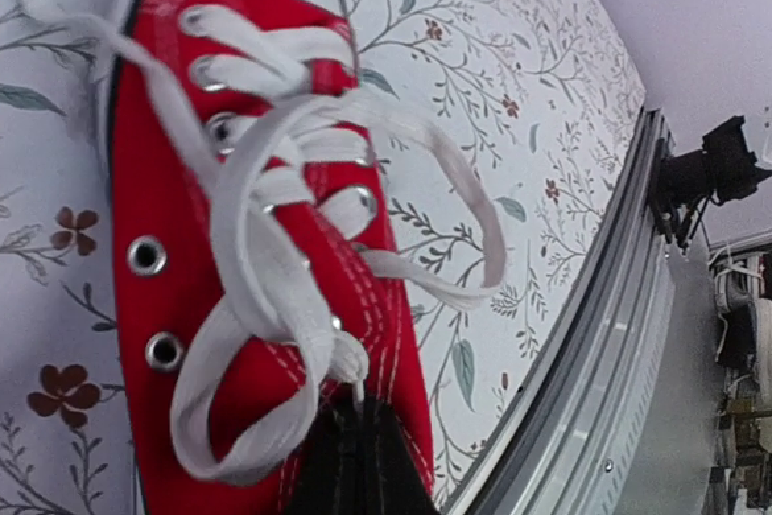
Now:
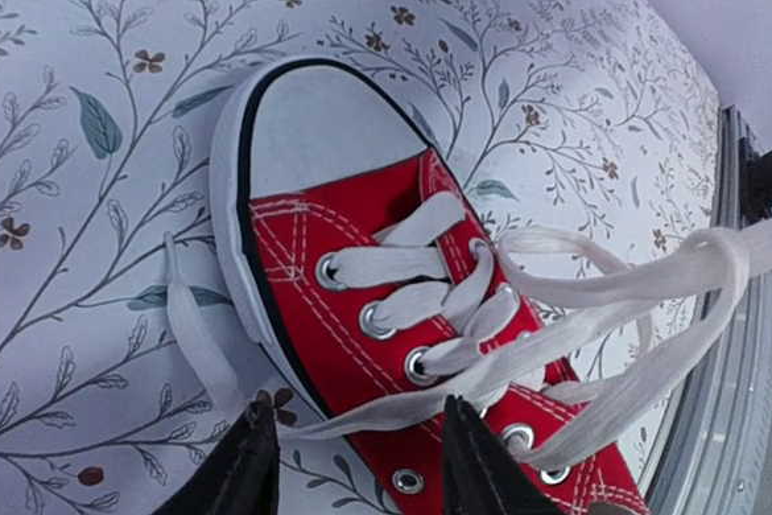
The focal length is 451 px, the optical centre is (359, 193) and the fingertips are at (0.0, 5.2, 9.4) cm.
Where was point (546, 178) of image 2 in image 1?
[436, 89]
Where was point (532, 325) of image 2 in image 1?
[374, 185]
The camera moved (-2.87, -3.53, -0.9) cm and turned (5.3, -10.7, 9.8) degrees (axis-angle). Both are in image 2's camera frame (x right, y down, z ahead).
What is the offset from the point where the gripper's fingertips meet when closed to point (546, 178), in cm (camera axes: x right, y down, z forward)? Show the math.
Match in image 1: (436, 89)
Lens distortion: small
Without the rotation = (436, 89) rotated by (-5.3, 10.7, -9.8) degrees = (508, 109)
Shift in y = 109 − 178 = -69 px
Pixels from centre = 109 − 193 = -84 px
Depth = (focal length × move down − pixels from centre × move ahead) / shift = (451 × (-3.53) − (-84) × (-0.9)) / (-69) = (-1592.03 − 75.6) / (-69) = -1667.63 / (-69) = 24.2 cm
Right of the camera ≈ 10.7 cm
Down from the camera ≈ -0.8 cm
From the fingertips = (right, down, depth) − fingertips = (10.7, -0.8, 24.2) − (0.0, 5.2, 9.4) = (10.7, -6.0, 14.8) cm
If I closed now, would that point be between the fingertips? no
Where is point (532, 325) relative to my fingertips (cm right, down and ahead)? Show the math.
Match in image 1: (374, 185)
Lens distortion: too large to triangulate
Estimated depth ≈ 12.4 cm
Right of the camera ≈ 5.2 cm
Down from the camera ≈ 4.0 cm
From the fingertips = (right, down, depth) − fingertips = (5.2, 4.0, 12.4) − (0.0, 5.2, 9.4) = (5.2, -1.2, 3.0) cm
If I closed now, would that point be between the fingertips? no
